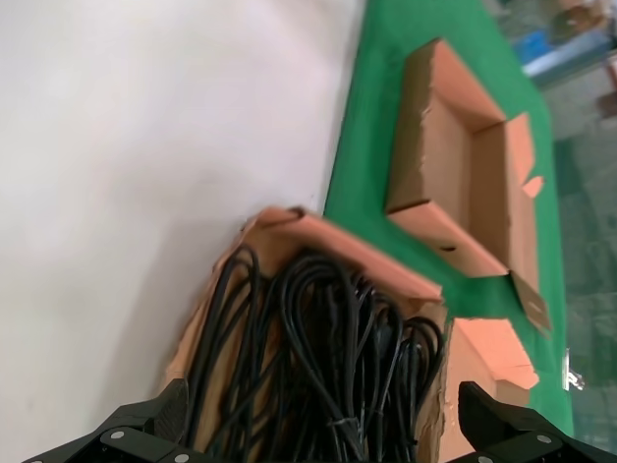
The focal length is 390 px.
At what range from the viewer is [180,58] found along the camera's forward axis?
0.290 m

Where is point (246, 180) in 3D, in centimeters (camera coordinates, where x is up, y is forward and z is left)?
(4.0, 30.3, 4.9)

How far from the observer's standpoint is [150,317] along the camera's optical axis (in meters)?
0.230

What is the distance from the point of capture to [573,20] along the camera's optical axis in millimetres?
4784

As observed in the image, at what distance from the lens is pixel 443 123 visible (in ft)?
1.767

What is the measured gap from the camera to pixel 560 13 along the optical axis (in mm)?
4588

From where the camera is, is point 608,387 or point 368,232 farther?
point 608,387

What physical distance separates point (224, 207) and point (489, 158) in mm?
426

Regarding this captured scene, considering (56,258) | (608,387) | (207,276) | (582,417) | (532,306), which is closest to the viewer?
(56,258)

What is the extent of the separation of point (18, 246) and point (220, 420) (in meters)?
0.151

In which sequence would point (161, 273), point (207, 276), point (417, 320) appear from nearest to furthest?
point (161, 273)
point (207, 276)
point (417, 320)

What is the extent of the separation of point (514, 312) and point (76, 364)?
1.792 feet

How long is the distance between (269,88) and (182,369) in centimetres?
24.8

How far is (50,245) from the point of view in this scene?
20.5 cm

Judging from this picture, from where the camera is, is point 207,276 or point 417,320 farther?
point 417,320

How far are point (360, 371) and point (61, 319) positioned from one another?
211mm

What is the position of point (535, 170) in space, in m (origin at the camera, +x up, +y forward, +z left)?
(0.120, 0.750, -0.449)

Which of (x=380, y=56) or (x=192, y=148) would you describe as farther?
(x=380, y=56)

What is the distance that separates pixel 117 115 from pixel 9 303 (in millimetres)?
127

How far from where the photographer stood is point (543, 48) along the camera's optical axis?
4.326 meters

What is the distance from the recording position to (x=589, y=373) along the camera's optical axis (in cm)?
279.0

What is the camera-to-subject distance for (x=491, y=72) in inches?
27.81

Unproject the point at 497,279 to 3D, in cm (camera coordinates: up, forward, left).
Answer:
(-6.7, 53.5, -26.5)
